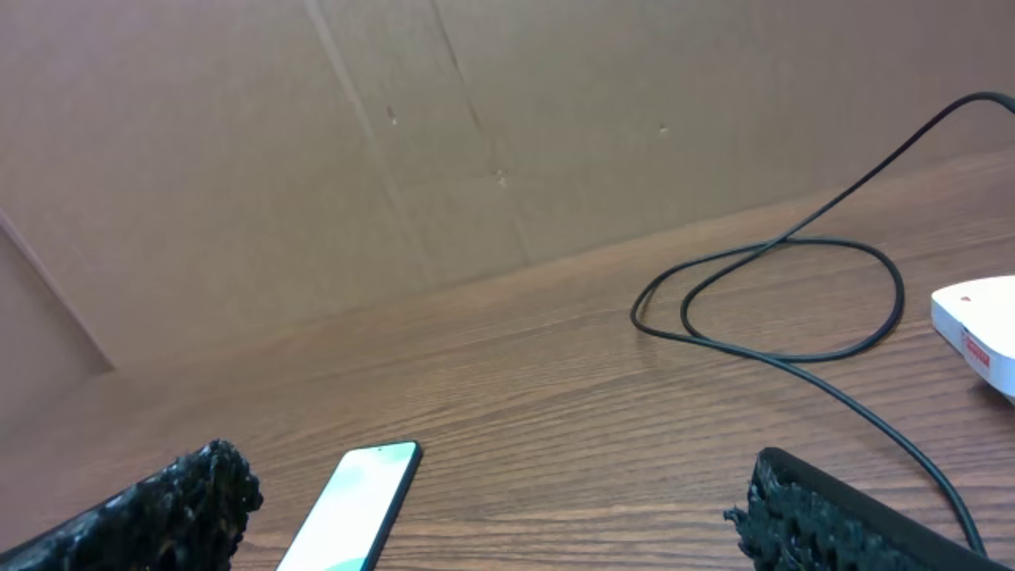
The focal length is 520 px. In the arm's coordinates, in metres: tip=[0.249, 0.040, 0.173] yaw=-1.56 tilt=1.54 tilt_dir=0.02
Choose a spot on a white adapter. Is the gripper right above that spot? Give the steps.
White adapter: at (971, 303)
Where the gripper would land: below the image
Gap right in the image ≈ 0.231 m
Gap up in the image ≈ 0.197 m
Image right, in the arm's axes = (cos(yaw), sin(yaw)) = (cos(-1.56), sin(-1.56)) = (0.011, -1.000)
Image up, in the arm's axes = (-sin(yaw), cos(yaw)) = (1.000, 0.011)
Move = gap right × image right + gap up × image up = 0.231 × (0.011, -1.000) + 0.197 × (1.000, 0.011) = (0.200, -0.229) m
New position = tip + move = (0.249, 0.040) + (0.200, -0.229) = (0.449, -0.189) m
Distance to move = √(0.200² + (-0.229)²) = 0.304 m
Lined up (within 0.02 m)? 0.304 ≥ 0.02, so no
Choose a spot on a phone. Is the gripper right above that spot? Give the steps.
Phone: at (351, 521)
Where the gripper would land: below the image
Gap right in the image ≈ -0.184 m
Gap up in the image ≈ 0.179 m
Image right, in the arm's axes = (cos(yaw), sin(yaw)) = (cos(-1.56), sin(-1.56)) = (0.011, -1.000)
Image up, in the arm's axes = (-sin(yaw), cos(yaw)) = (1.000, 0.011)
Move = gap right × image right + gap up × image up = -0.184 × (0.011, -1.000) + 0.179 × (1.000, 0.011) = (0.177, 0.186) m
New position = tip + move = (0.249, 0.040) + (0.177, 0.186) = (0.426, 0.226) m
Distance to move = √(0.177² + 0.186²) = 0.257 m
Lined up (within 0.02 m)? 0.257 ≥ 0.02, so no
